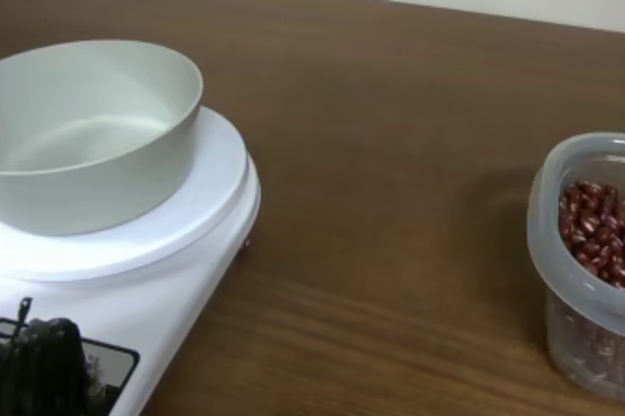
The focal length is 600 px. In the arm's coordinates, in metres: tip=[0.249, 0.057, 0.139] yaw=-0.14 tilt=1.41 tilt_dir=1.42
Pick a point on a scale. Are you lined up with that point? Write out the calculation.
Scale: at (124, 278)
Going straight down, the gripper lands: below the image
Offset right in the image ≈ -0.113 m
Offset up in the image ≈ 0.129 m
Image right, in the arm's axes = (cos(yaw), sin(yaw)) = (cos(-0.14), sin(-0.14)) = (0.990, -0.140)
Image up, in the arm's axes = (-sin(yaw), cos(yaw)) = (0.140, 0.990)
Move = offset right × image right + offset up × image up = -0.113 × (0.990, -0.140) + 0.129 × (0.140, 0.990) = (-0.094, 0.144) m
New position = tip + move = (0.249, 0.057) + (-0.094, 0.144) = (0.155, 0.201) m
Distance to move = √((-0.094)² + 0.144²) = 0.172 m
Lined up (within 0.02 m)? 0.172 ≥ 0.02, so no
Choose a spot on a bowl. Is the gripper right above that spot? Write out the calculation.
Bowl: at (56, 130)
Going straight down, the gripper lands: below the image
Offset right in the image ≈ -0.178 m
Offset up in the image ≈ 0.216 m
Image right, in the arm's axes = (cos(yaw), sin(yaw)) = (cos(-0.14), sin(-0.14)) = (0.990, -0.140)
Image up, in the arm's axes = (-sin(yaw), cos(yaw)) = (0.140, 0.990)
Move = offset right × image right + offset up × image up = -0.178 × (0.990, -0.140) + 0.216 × (0.140, 0.990) = (-0.146, 0.239) m
New position = tip + move = (0.249, 0.057) + (-0.146, 0.239) = (0.103, 0.296) m
Distance to move = √((-0.146)² + 0.239²) = 0.280 m
Lined up (within 0.02 m)? 0.280 ≥ 0.02, so no
